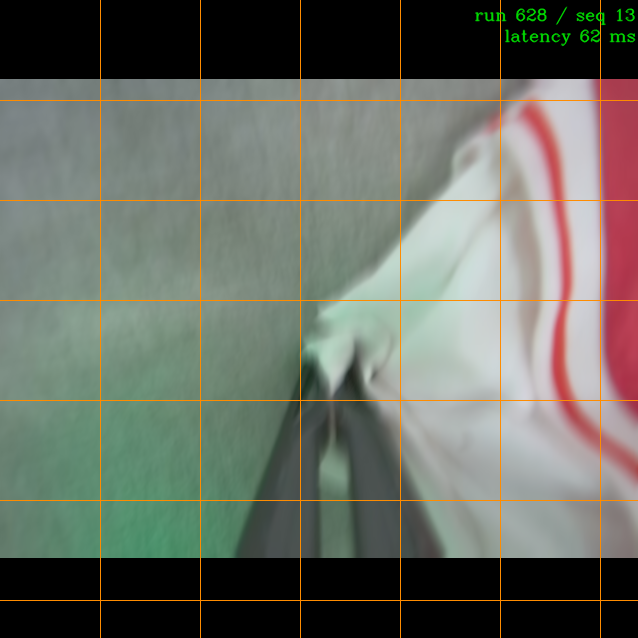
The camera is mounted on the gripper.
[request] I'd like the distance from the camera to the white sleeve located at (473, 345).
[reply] 87 millimetres
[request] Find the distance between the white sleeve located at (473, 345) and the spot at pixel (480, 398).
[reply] 16 millimetres
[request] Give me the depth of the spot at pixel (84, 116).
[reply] 64 millimetres
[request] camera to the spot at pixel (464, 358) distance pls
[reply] 87 millimetres
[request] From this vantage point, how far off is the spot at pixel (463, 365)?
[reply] 87 millimetres
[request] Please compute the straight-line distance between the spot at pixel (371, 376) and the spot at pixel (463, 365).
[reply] 25 millimetres
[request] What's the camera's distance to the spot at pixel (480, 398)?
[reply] 91 millimetres
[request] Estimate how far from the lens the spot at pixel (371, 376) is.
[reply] 92 millimetres
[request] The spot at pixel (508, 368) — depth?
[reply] 88 millimetres
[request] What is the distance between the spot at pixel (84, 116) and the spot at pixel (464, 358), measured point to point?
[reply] 103 millimetres
